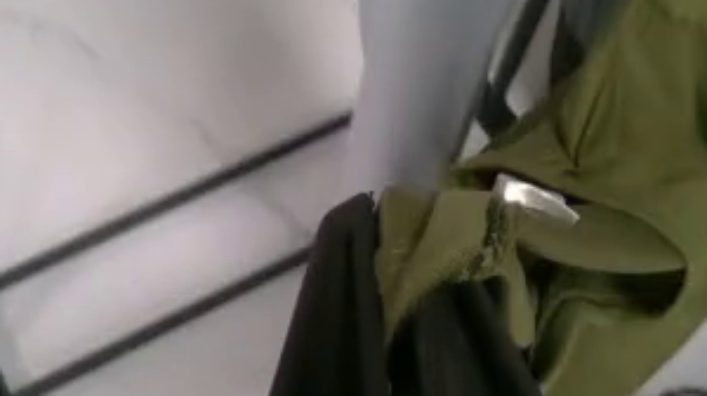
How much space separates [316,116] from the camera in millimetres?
1043

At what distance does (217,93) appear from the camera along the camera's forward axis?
1.046m

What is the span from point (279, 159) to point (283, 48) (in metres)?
0.177

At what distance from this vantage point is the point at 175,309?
908mm

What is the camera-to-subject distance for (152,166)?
0.990 m

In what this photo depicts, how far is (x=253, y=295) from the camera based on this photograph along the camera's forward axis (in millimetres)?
929

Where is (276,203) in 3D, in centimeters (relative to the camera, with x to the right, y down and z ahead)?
(-10.0, 1.0, 98.2)

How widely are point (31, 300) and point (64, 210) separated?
4.80 inches

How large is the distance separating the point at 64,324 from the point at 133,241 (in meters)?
0.129

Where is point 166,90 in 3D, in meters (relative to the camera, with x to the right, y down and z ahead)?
(-0.257, -0.144, 1.042)

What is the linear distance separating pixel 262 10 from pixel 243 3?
1.17 inches

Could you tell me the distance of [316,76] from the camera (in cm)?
107.0

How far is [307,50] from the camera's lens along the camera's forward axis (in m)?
1.089

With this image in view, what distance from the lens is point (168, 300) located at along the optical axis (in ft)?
2.992

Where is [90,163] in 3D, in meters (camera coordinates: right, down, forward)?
(-0.343, -0.043, 0.984)

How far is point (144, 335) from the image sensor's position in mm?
889
